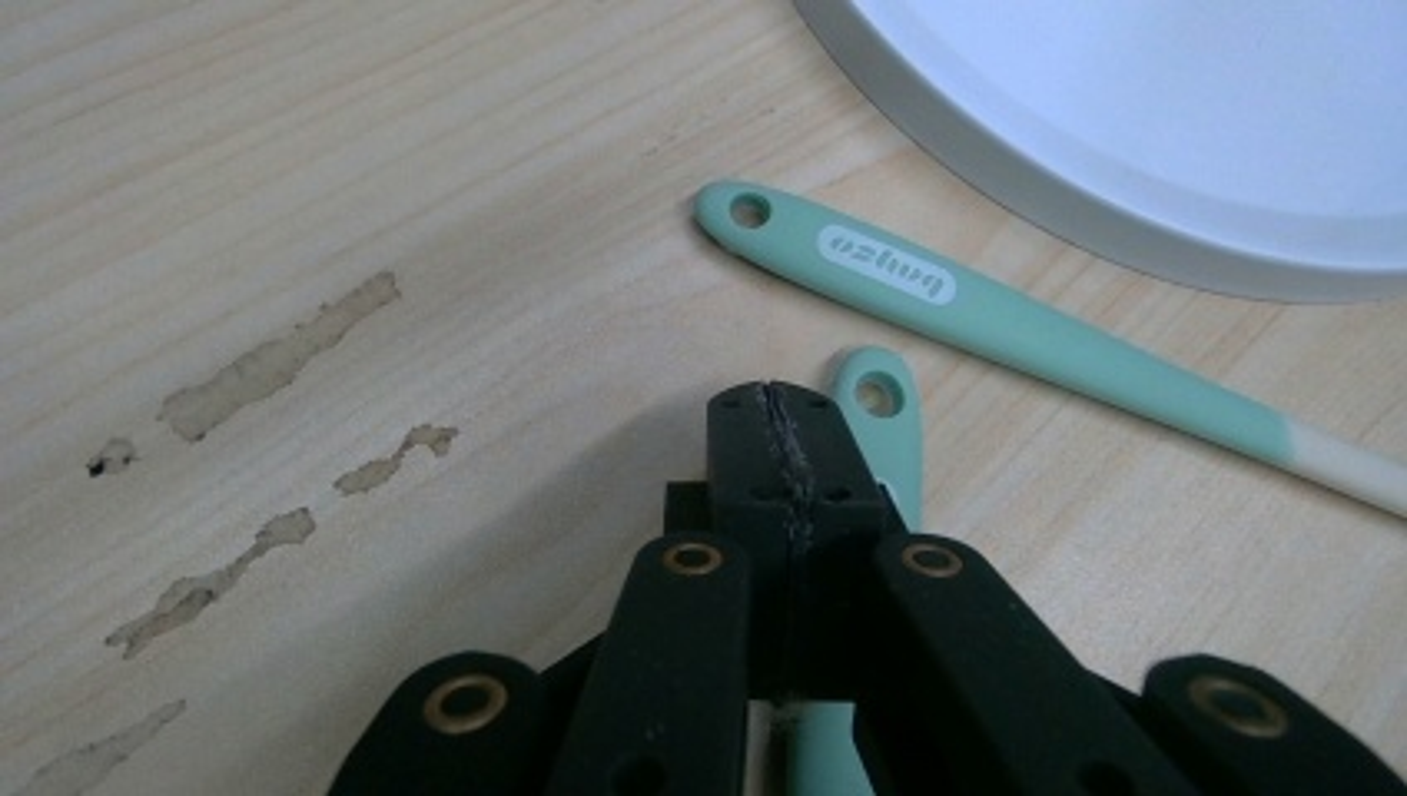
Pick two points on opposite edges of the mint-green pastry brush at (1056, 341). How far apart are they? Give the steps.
Real span ≈ 1.2 cm
Edges: (1041, 379), (1068, 315)
Span in the image = √((1068 - 1041)² + (379 - 315)²) = 69 px
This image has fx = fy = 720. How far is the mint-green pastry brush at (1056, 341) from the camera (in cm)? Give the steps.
Depth = focal length × real span / span in the image = 720 × 1.2 / 69 = 12.5 cm
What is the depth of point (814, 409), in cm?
9.2
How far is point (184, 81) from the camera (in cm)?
12.3
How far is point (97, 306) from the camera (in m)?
0.11
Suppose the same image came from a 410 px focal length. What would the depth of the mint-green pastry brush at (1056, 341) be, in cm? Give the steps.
Depth = focal length × real span / span in the image = 410 × 1.2 / 69 = 7.1 cm
